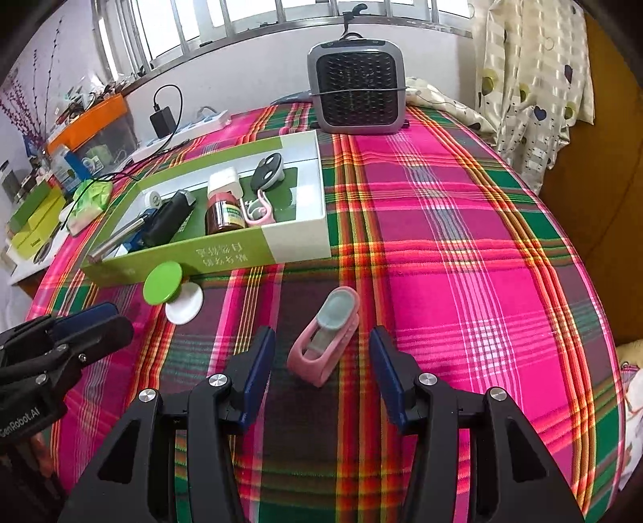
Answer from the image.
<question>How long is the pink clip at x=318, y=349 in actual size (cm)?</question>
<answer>4.9</answer>
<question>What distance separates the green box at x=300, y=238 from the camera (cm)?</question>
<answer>14.7</answer>
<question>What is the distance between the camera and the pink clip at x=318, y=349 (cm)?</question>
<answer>11.0</answer>
